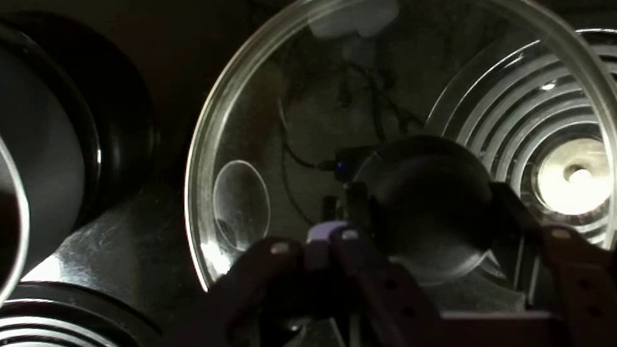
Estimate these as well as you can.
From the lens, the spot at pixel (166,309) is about 39.5 centimeters away.
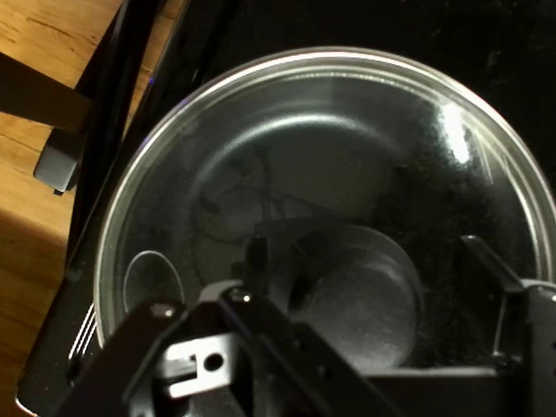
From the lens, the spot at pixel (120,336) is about 10.7 centimeters away.
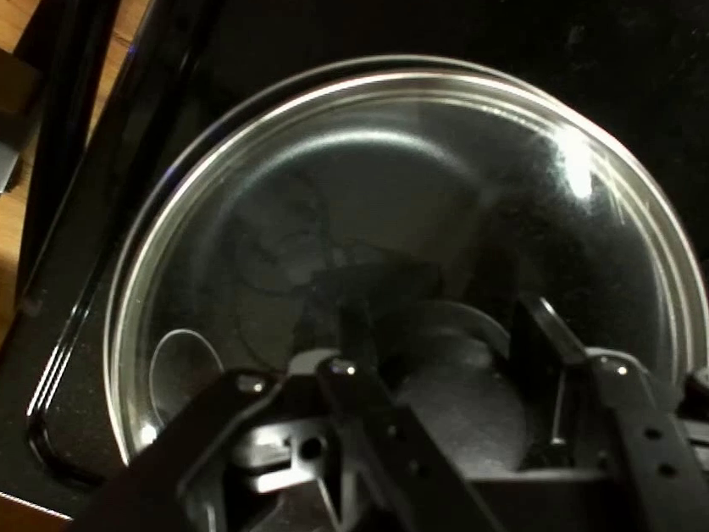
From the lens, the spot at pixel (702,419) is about 12.0 centimeters away.
